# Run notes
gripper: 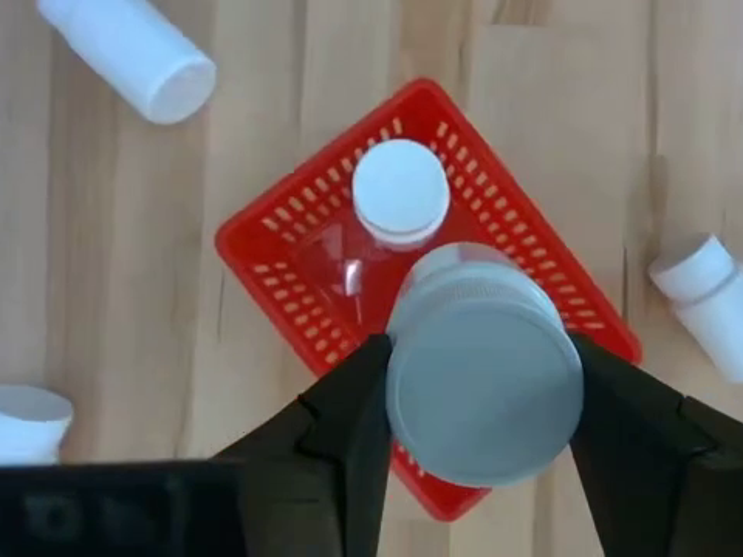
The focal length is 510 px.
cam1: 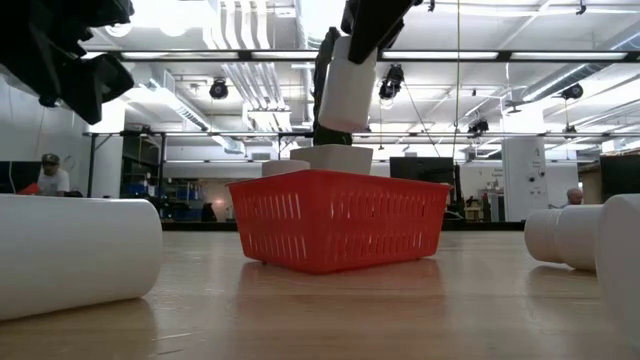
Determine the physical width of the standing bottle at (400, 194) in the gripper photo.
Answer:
About 1.4 in
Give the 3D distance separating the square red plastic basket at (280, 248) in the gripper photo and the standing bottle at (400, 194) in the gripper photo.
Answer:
About 3.4 in
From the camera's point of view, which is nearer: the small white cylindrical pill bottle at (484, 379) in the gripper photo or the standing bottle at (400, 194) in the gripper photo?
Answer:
The small white cylindrical pill bottle
